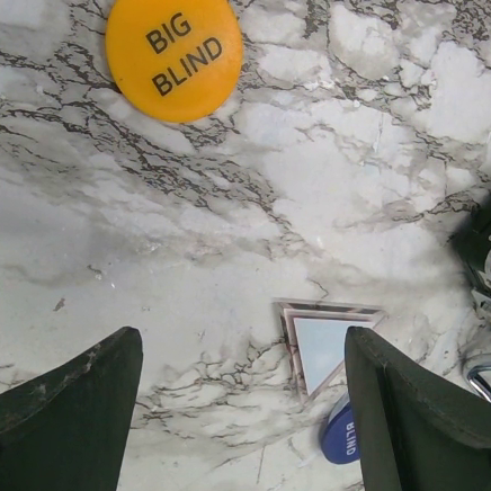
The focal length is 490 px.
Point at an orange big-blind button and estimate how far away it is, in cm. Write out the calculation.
Pixel: (173, 38)
Edge pixels: (108, 60), (241, 60)
Span in pixels = 241 - 108 = 133 px
Actual span ≈ 4.7 cm
Depth = focal length × actual span / span in pixels = 490 × 4.7 / 133 = 17.3 cm
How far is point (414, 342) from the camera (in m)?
0.302
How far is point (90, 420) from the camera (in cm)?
10.3
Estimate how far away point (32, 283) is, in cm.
18.4
